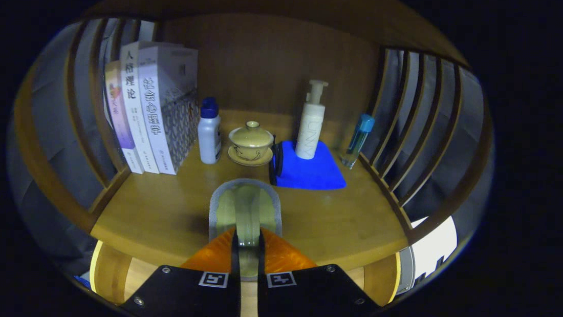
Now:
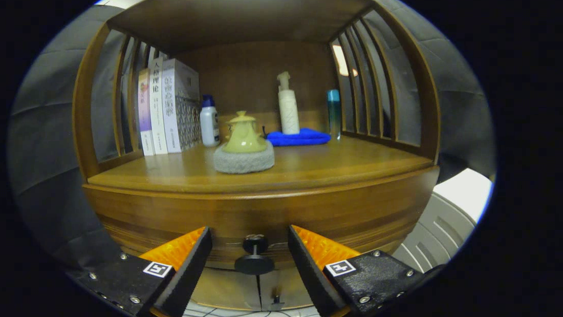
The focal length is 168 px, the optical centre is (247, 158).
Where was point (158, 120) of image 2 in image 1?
[142, 137]
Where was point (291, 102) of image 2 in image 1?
[318, 122]
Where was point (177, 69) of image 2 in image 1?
[162, 62]
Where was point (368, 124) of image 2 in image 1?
[387, 168]
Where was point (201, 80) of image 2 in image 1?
[201, 59]
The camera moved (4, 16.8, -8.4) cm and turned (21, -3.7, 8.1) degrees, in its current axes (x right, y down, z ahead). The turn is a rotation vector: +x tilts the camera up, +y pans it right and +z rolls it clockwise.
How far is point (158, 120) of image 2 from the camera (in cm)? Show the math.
Same point in image 1: (142, 137)
Lens distortion: too large to triangulate
Depth by eye ≈ 32.0 cm
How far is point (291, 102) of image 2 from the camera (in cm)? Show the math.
Same point in image 1: (318, 122)
Lens distortion: too large to triangulate
Depth by eye ≈ 38.5 cm
